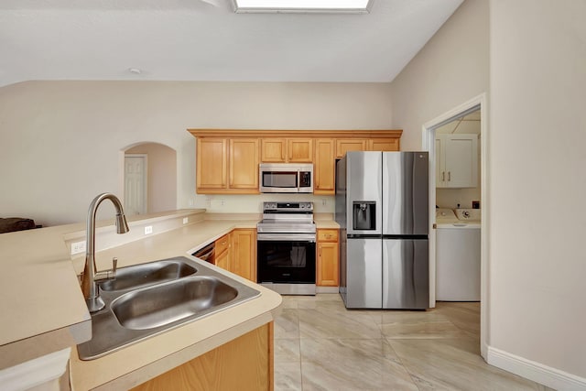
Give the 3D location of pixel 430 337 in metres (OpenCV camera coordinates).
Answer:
(1.28, 1.32, 2.19)

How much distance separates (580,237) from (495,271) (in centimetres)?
54

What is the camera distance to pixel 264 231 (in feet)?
10.2

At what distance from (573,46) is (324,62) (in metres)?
2.33

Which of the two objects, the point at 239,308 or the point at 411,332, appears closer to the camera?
the point at 239,308

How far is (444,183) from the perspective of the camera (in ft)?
11.0

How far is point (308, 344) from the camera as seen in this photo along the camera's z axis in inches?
81.7

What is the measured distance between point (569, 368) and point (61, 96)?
6621 mm

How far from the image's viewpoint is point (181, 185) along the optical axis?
153 inches

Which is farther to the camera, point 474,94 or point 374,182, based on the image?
point 374,182

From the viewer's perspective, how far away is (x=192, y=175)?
3912mm

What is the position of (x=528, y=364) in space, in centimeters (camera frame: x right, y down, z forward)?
(168, 121, 168)

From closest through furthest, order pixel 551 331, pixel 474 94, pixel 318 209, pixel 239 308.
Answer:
1. pixel 239 308
2. pixel 551 331
3. pixel 474 94
4. pixel 318 209

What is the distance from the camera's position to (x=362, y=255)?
8.96 ft

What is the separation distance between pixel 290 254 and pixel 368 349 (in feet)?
4.53

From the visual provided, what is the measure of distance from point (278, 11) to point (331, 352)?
3055 millimetres

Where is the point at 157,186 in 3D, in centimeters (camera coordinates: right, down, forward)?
(-326, -22, 566)

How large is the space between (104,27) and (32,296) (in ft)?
9.95

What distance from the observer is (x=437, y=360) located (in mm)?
1897

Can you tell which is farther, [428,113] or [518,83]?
[428,113]

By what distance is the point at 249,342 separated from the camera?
2.78ft

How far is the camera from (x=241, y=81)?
3.79 metres

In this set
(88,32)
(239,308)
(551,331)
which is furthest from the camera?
(88,32)
